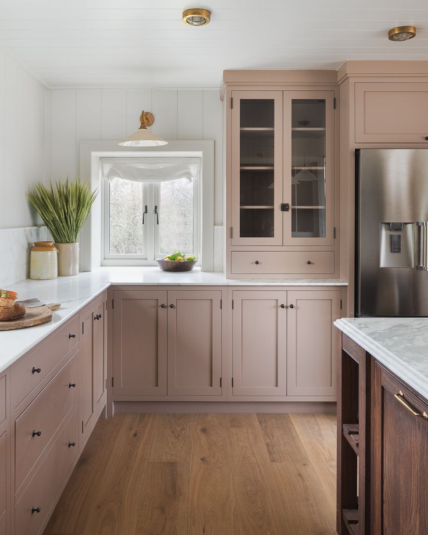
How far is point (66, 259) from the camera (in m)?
3.408
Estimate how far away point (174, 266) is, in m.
3.609
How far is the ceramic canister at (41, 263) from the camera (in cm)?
319.9
